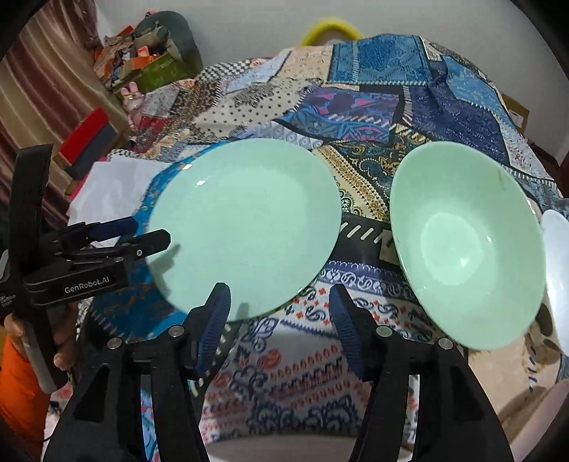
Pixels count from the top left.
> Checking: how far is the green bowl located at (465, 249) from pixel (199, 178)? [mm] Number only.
263
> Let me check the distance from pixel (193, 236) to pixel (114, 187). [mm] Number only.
506
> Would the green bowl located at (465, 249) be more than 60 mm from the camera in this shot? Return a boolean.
true
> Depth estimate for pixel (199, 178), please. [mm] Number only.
222
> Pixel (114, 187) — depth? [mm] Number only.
490
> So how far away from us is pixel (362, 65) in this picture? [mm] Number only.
394
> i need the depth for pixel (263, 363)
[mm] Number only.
127
